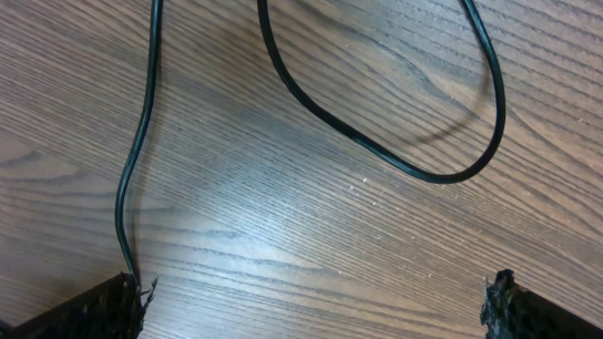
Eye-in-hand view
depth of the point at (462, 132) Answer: Roughly 222 mm from the viewpoint.
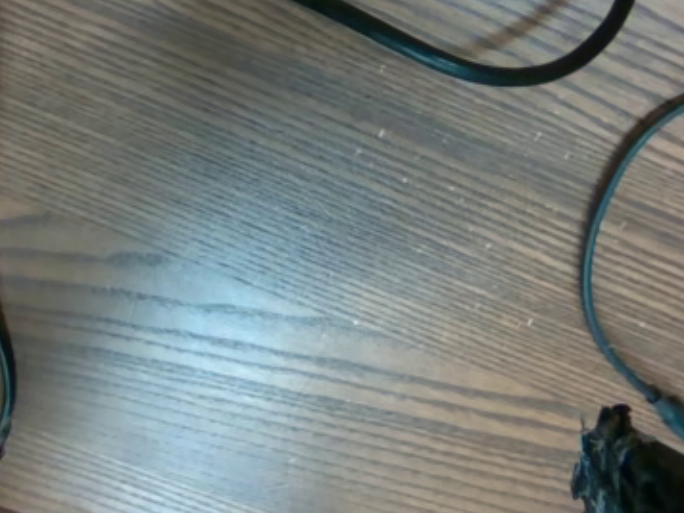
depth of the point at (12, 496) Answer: Roughly 320 mm from the viewpoint.
